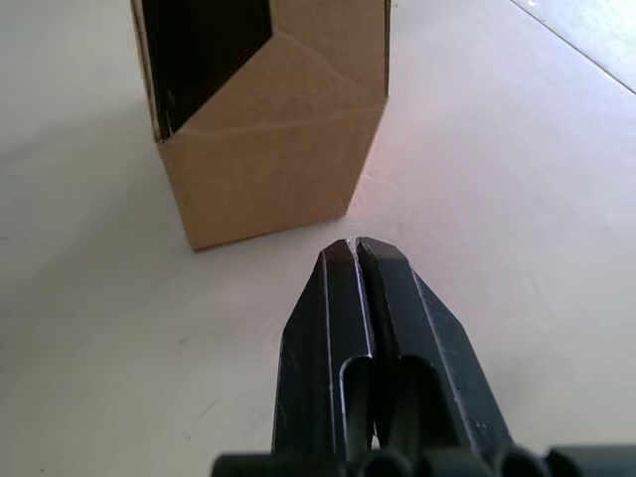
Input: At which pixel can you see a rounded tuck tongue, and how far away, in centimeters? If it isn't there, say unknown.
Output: unknown
